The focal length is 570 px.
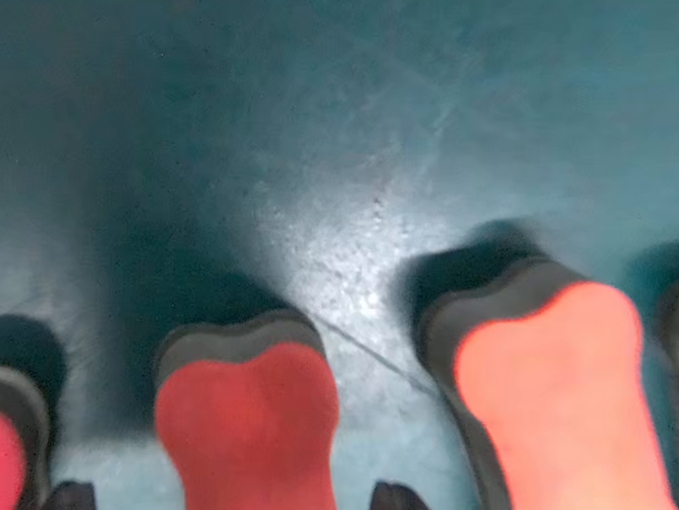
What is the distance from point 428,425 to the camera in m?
0.145

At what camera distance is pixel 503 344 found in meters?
0.124

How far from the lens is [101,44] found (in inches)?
4.02

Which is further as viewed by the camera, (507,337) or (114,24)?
(507,337)

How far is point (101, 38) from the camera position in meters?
0.102

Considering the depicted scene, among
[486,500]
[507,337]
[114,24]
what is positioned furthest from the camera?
[486,500]

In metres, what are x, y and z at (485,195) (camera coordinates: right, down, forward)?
(0.031, -0.013, 0.133)

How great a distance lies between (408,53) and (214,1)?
0.041 metres

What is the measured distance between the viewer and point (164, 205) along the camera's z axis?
0.373 ft

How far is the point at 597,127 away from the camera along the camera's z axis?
0.135m

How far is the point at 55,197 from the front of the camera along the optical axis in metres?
0.107

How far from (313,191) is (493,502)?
0.256 feet

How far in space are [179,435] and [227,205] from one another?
0.143 ft

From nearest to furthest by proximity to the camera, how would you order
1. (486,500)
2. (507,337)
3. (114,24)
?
(114,24)
(507,337)
(486,500)

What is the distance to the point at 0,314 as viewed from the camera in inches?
4.34

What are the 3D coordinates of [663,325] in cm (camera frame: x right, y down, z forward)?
(7.3, 1.4, 15.1)

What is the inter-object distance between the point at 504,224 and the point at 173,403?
81mm

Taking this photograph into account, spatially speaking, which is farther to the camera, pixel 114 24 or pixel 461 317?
pixel 461 317

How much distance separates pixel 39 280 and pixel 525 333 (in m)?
0.100

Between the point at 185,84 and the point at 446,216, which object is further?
the point at 446,216

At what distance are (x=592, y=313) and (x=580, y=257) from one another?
0.019m

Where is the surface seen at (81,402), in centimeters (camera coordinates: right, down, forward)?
(-5.7, 3.0, 12.0)

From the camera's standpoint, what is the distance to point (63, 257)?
0.111m
